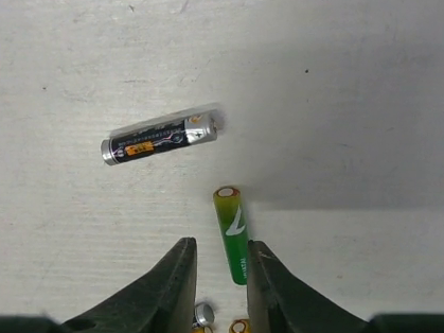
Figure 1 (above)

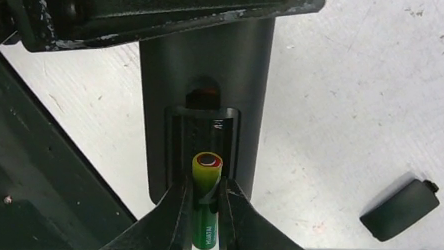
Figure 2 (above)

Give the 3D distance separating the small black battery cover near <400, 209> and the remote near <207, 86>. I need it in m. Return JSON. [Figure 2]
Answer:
{"value_m": 0.233}
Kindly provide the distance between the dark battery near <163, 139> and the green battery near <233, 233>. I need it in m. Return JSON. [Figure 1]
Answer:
{"value_m": 0.046}
